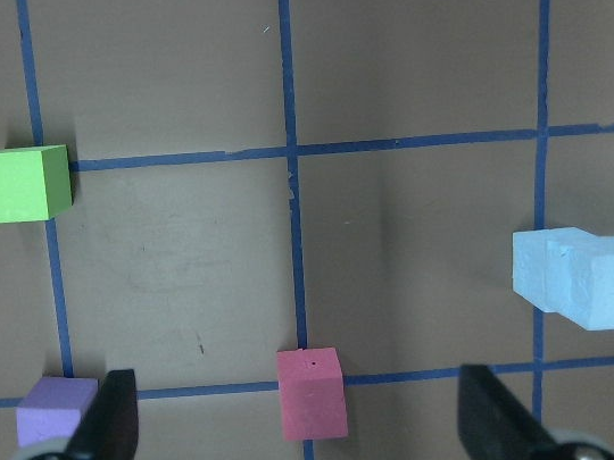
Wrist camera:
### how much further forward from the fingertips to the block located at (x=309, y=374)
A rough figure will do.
Approximately 32 cm.

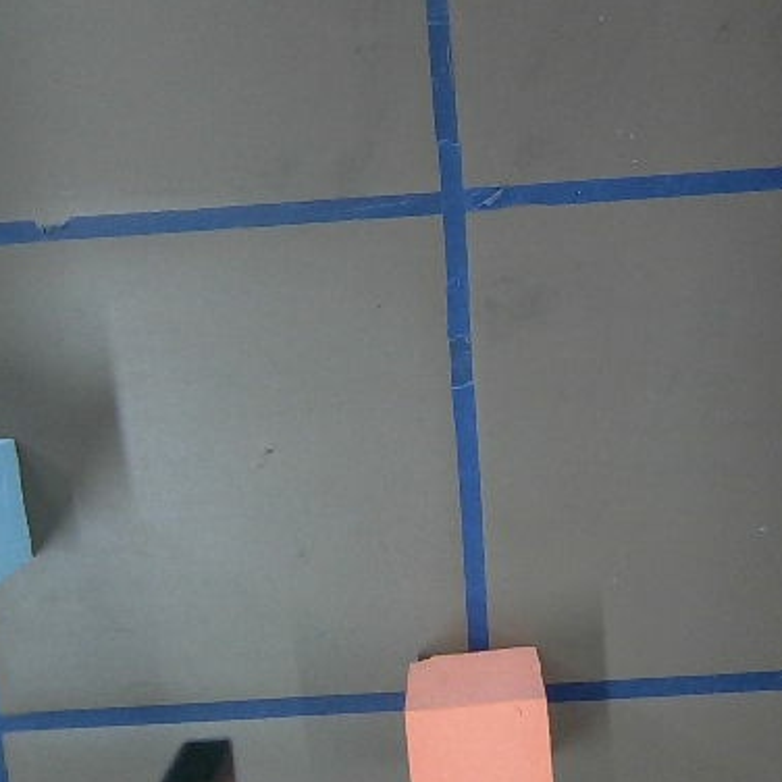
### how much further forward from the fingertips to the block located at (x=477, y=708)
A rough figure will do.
Approximately 24 cm.

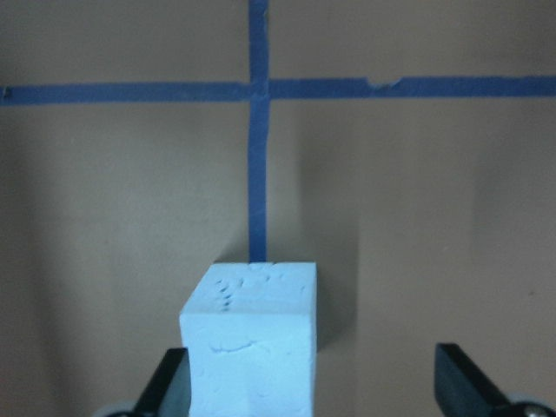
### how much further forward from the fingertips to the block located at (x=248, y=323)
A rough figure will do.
Approximately 1 cm.

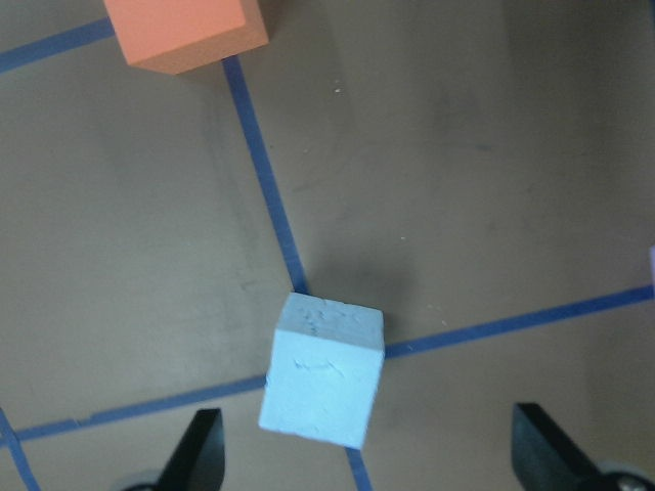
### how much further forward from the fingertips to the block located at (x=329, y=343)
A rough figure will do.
Approximately 8 cm.

